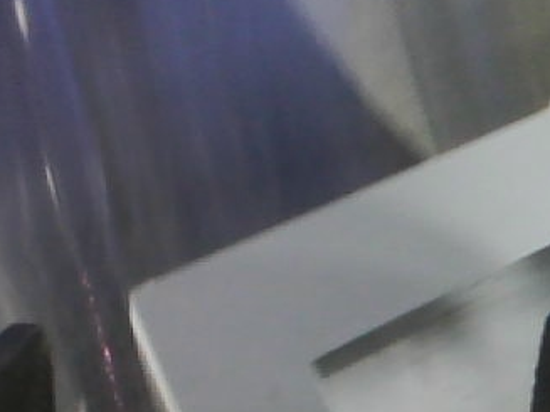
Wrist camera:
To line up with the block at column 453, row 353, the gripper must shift right.
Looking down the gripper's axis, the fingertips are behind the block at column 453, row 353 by 23 mm.
